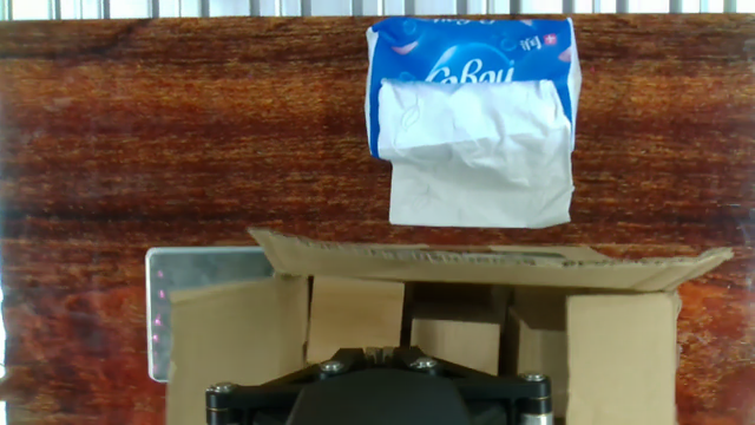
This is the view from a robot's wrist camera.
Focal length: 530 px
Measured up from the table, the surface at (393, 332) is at 7.0 cm.
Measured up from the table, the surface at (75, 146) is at 0.0 cm.
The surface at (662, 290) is 14.7 cm above the table.
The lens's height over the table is 42.3 cm.
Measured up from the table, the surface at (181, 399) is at 18.5 cm.
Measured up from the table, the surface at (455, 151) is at 4.6 cm.
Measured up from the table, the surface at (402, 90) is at 4.7 cm.
